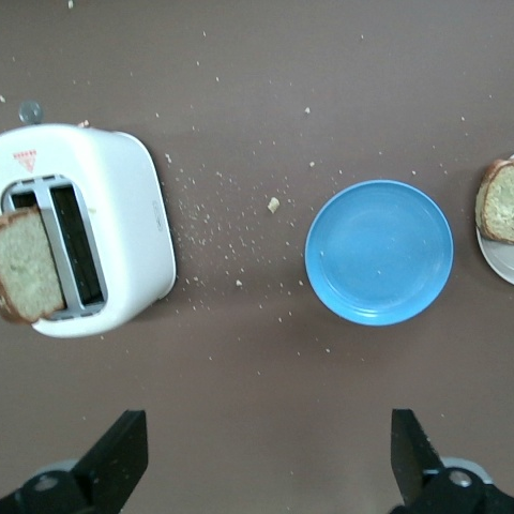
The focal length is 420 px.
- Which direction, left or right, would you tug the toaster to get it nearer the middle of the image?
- Right.
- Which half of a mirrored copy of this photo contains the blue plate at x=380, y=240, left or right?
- Left.
